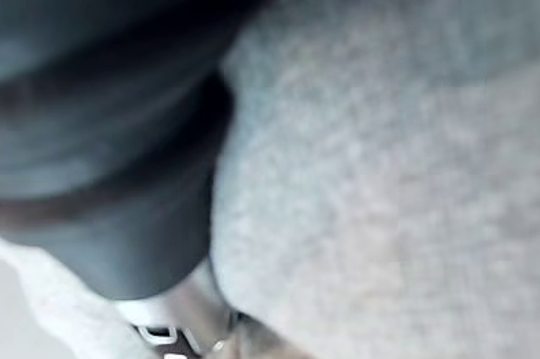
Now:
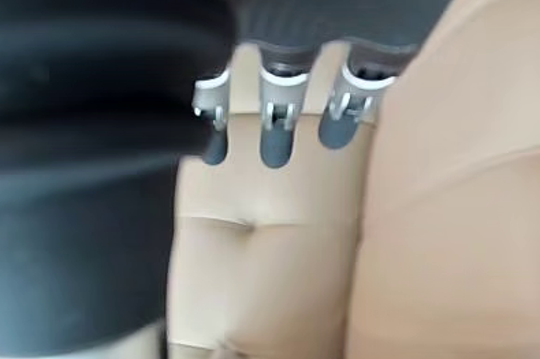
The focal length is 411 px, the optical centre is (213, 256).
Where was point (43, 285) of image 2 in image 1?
moved
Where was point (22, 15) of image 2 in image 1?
on the gripper
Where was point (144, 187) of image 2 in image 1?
on the gripper
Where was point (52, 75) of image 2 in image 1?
on the gripper
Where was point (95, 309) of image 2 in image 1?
on the gripper
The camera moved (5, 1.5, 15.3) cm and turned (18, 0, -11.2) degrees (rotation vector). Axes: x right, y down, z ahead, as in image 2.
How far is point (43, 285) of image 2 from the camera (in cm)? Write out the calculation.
In image 1: it moved, so can't triangulate
Depth ~ 6.8 cm
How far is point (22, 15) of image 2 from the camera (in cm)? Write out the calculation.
In image 1: it moves with the camera, so can't triangulate
Depth ~ 4.8 cm
